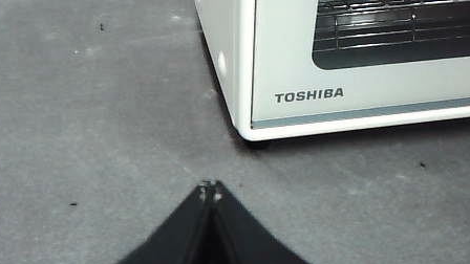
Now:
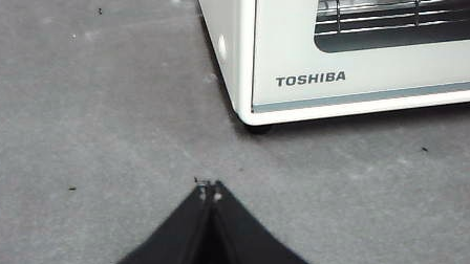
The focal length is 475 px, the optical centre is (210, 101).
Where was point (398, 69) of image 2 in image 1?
[395, 85]
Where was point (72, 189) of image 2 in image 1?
[74, 204]
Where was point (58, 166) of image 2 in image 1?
[59, 181]
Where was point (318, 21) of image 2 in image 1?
[316, 38]
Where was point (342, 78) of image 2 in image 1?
[340, 94]
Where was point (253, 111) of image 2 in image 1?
[252, 127]
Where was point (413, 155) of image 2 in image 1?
[412, 171]
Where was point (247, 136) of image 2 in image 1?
[246, 152]
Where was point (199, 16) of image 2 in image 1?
[199, 32]
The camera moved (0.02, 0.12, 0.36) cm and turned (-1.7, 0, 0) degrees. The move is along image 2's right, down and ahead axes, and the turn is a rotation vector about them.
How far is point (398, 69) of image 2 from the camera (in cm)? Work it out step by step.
Match in image 1: (395, 85)
Lens distortion: small
Corrected for the turn = (395, 85) rotated by (1.7, 0, 0) degrees = (395, 71)
Disparity in x = 395 − 398 = -3 px, too small to triangulate
Depth by eye ≈ 27.6 cm
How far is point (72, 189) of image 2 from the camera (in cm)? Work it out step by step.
Match in image 1: (74, 204)
Lens distortion: small
Corrected for the turn = (74, 204) rotated by (1.7, 0, 0) degrees = (75, 189)
Disparity in x = 75 − 72 = 3 px, too small to triangulate
Depth by eye ≈ 27.5 cm
